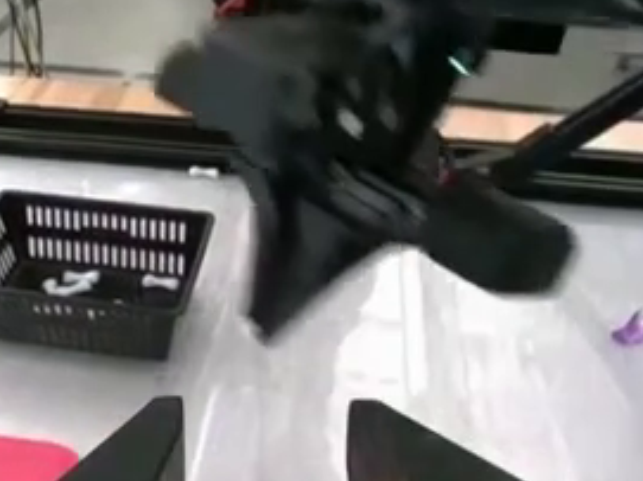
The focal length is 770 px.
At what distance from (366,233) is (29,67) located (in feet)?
3.285

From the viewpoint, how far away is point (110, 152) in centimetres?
66.9

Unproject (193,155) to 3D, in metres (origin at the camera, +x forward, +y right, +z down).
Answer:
(0.671, -0.114, -0.074)

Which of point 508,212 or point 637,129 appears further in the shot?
point 637,129

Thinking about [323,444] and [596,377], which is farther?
[596,377]

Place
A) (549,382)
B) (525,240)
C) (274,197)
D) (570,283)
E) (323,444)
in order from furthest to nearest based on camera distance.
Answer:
1. (570,283)
2. (549,382)
3. (323,444)
4. (274,197)
5. (525,240)

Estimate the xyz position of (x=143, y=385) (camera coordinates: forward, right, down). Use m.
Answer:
(0.452, -0.108, 0.088)

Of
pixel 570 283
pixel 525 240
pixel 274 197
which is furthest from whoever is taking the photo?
pixel 570 283

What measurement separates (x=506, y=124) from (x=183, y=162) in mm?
310

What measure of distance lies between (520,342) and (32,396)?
0.315 meters

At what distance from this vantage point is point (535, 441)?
452mm

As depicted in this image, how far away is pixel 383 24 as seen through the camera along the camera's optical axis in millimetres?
282

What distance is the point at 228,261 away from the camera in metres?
0.566

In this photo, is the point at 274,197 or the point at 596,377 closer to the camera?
the point at 274,197

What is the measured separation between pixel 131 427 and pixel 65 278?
17.91 inches

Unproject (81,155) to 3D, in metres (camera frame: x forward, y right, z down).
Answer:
(0.668, -0.214, -0.077)

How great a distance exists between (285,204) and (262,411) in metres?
0.181

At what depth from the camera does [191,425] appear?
16.98 inches

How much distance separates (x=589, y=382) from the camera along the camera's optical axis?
1.642 ft

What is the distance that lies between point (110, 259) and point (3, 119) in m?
0.259

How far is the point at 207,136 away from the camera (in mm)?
709

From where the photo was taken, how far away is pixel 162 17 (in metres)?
3.364

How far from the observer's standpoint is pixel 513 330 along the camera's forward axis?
53.5 centimetres
